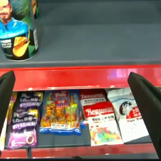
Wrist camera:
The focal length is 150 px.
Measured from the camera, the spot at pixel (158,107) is 9 centimetres away.
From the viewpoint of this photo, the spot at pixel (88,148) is 55 centimetres away.
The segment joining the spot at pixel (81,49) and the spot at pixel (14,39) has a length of 12 centimetres.
